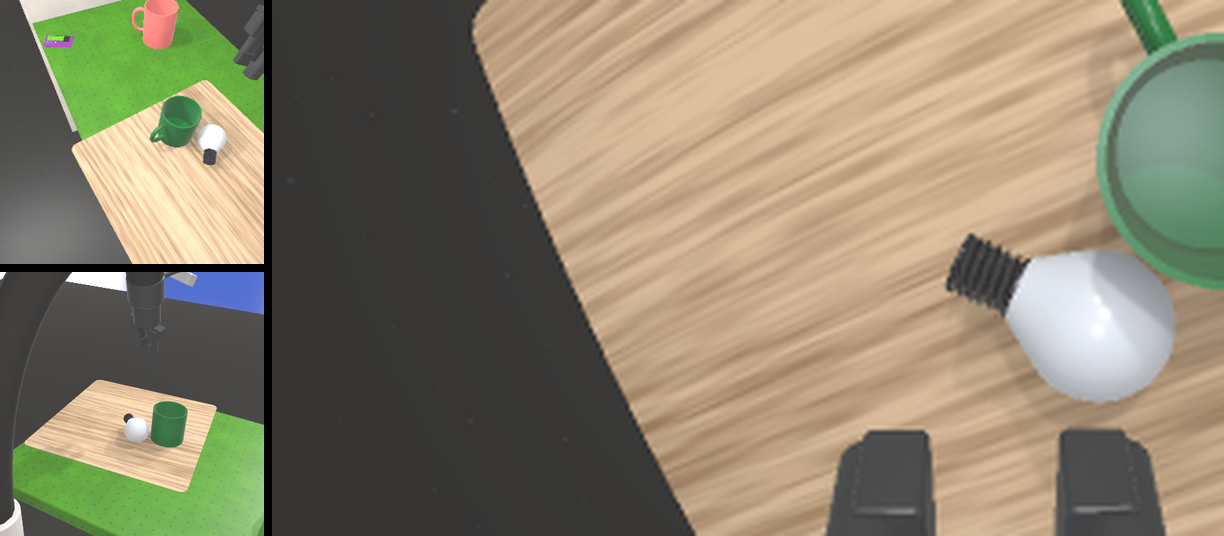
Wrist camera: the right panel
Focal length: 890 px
From the lens, the bulb seen at (1076, 315) is about 0.30 meters away.
The distance of the mug seen at (1218, 150) from the surface at (922, 111) is about 0.12 meters.
distance from the bulb seen at (1076, 315) to the surface at (1152, 330) is roughly 0.03 meters
The camera depth at the mug seen at (1218, 150) is 0.31 meters.
Looking through the camera, the surface at (1152, 330) is about 0.29 meters away.
The camera depth at the surface at (298, 8) is 1.51 meters.
Between the surface at (602, 103) and the surface at (865, 24), the one closer to the camera is the surface at (865, 24).
